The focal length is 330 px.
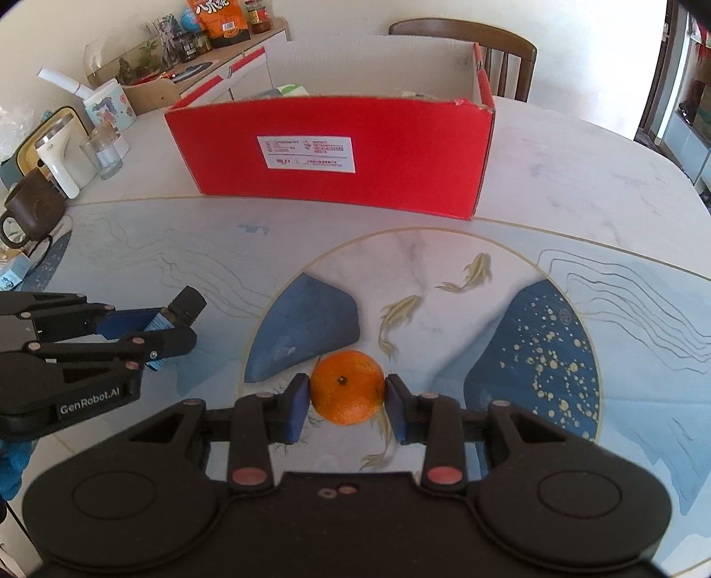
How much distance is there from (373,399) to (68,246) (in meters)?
0.47

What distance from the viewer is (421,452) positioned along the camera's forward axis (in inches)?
6.91

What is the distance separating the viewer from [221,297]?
0.828 ft

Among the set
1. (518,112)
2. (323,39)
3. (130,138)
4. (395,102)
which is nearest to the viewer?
(395,102)

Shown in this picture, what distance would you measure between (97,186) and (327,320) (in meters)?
0.50

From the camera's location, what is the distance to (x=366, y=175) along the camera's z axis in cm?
25.4

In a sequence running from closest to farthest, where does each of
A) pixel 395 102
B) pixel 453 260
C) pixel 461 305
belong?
1. pixel 395 102
2. pixel 461 305
3. pixel 453 260

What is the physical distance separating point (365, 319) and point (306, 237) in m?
0.10

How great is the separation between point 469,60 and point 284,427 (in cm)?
41.2

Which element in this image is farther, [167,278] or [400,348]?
[167,278]

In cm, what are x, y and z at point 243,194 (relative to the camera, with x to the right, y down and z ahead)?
(-10.6, -11.1, 31.3)

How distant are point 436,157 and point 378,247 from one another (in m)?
0.09

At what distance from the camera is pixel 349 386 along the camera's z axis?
0.13 m

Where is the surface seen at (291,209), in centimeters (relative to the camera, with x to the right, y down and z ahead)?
(-5.3, -8.7, 29.7)

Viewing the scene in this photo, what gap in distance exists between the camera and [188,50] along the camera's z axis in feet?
2.36

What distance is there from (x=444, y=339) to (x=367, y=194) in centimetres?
14.0

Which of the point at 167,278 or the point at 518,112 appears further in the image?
the point at 518,112

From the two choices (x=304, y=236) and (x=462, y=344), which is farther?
(x=304, y=236)

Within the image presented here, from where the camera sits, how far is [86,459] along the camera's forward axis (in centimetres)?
4.9

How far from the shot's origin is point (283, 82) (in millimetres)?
383

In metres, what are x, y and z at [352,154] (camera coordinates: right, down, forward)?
(0.003, -0.115, 0.238)

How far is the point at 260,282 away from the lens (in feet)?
0.84

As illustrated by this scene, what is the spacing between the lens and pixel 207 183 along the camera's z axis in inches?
12.19
